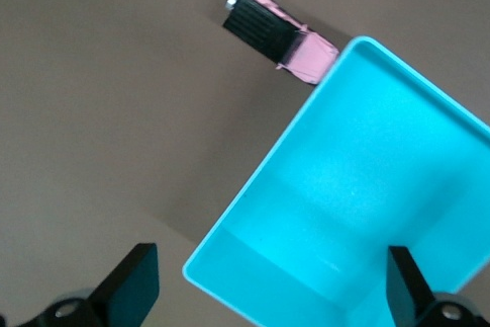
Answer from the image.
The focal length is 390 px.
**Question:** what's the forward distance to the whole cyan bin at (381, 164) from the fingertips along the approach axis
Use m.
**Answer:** About 0.292 meters

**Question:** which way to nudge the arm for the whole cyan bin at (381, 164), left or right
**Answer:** Right

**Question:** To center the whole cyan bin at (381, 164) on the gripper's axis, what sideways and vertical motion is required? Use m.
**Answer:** 0.107 meters to the right and 0.037 meters down

